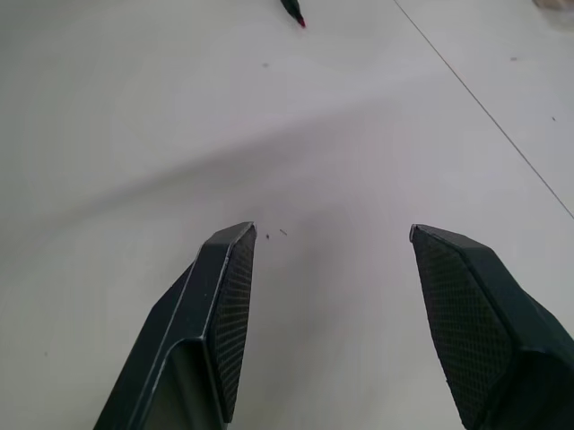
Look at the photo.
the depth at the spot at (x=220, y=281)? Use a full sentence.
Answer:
Measured from the camera, the spot at (x=220, y=281) is 6.8cm away.
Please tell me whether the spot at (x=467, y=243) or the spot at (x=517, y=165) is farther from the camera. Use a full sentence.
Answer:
Measured from the camera, the farther of the spot at (x=467, y=243) and the spot at (x=517, y=165) is the spot at (x=517, y=165).
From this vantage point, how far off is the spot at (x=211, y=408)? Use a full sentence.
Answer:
From the viewpoint of this photo, the spot at (x=211, y=408) is 6.7cm away.
